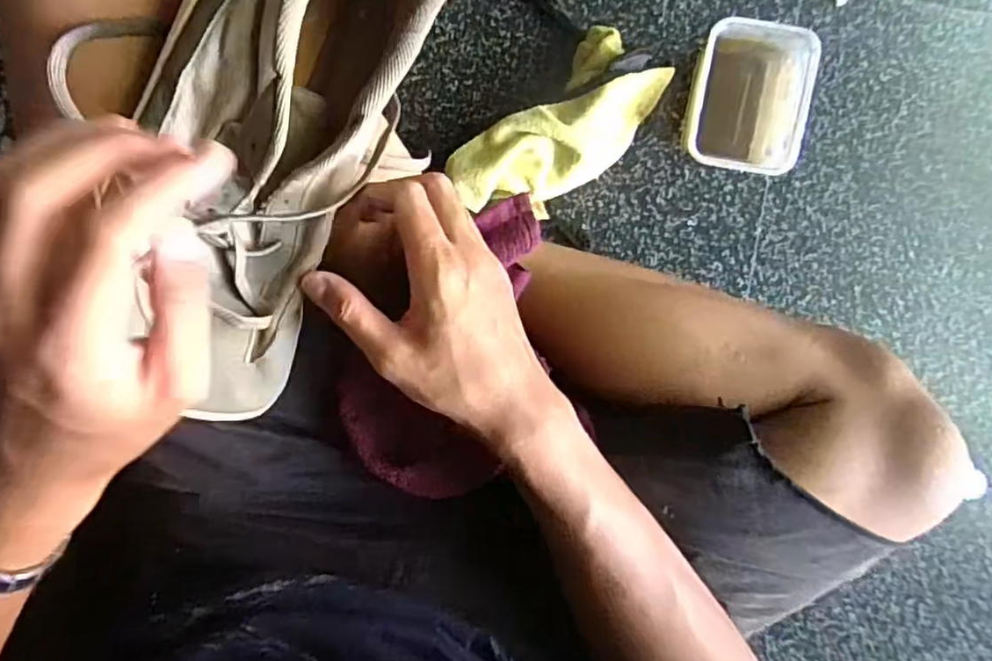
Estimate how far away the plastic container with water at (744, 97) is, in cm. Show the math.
Edge pixels: (766, 21), (735, 171)
Actual span ≈ 11.9 cm
Span in the image = √((766 - 735)² + (171 - 21)²) = 153 px
Focal length ≈ 640 px
Depth = focal length × actual span / span in the image = 640 × 11.9 / 153 = 49.8 cm
